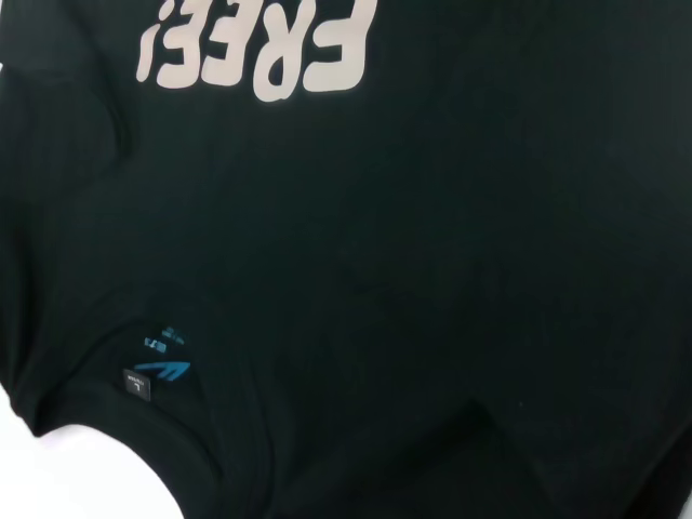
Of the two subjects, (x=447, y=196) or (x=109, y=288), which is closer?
(x=447, y=196)

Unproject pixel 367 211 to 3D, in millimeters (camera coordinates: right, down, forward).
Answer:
(6, -20, 263)

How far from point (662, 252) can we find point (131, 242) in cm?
26.9

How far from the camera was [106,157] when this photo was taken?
0.39 metres

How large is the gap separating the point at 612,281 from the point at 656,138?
0.04 m

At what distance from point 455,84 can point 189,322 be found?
0.548 ft

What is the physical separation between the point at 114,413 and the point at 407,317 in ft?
0.59

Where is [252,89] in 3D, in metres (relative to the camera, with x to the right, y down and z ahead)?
(-0.049, -0.085, 0.322)

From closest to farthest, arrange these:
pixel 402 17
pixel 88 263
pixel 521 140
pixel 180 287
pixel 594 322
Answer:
pixel 594 322, pixel 521 140, pixel 402 17, pixel 180 287, pixel 88 263

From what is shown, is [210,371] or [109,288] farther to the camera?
[109,288]

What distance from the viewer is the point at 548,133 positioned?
8.71 inches

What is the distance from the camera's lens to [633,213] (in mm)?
200

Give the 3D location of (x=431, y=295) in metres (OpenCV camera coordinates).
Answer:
(0.029, 0.012, 0.237)

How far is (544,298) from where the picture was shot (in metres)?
0.21

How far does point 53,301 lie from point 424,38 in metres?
0.27

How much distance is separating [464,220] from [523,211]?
0.073 feet

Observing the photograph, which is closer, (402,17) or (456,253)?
(456,253)

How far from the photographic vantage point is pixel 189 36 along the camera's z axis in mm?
363

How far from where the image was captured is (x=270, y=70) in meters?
0.32

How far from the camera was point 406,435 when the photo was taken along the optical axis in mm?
233

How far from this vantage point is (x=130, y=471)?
0.32 m

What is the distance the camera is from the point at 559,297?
0.684ft

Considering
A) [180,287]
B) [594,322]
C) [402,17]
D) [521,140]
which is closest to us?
[594,322]
